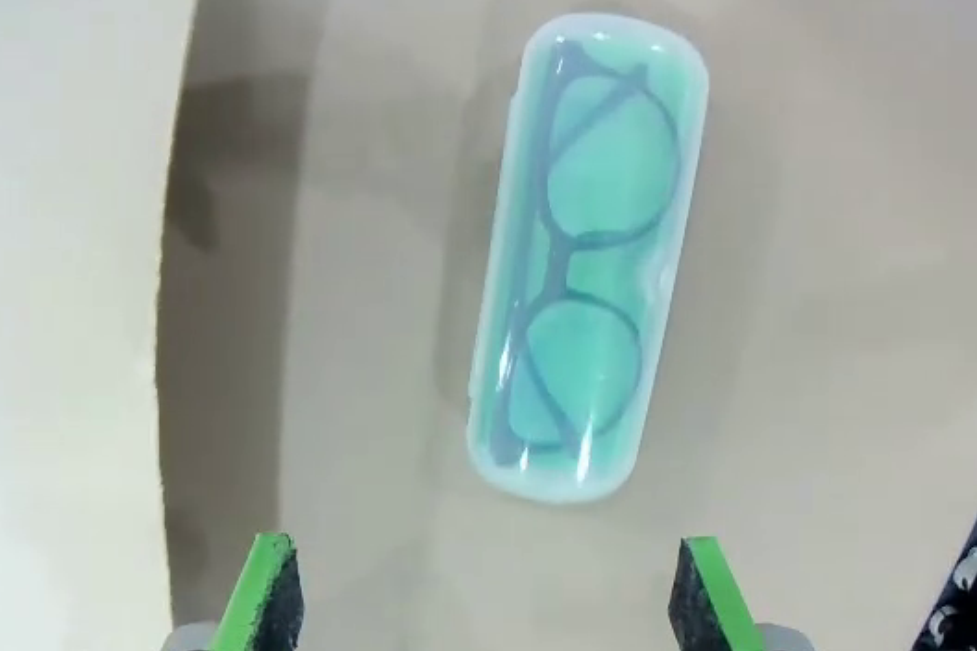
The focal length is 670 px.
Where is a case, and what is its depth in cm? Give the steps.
Position in the image: (587, 254)
Edge pixels: (492, 244), (676, 273)
Apparent size = sqrt((676 - 492)^2 + (273 - 244)^2) = 186 px
Real size: about 6.2 cm
Depth = focal length * real size / apparent size = 670 * 6.2 / 186 = 22.3 cm
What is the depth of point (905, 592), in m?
0.274
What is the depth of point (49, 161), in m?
0.149
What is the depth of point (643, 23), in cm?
20.2
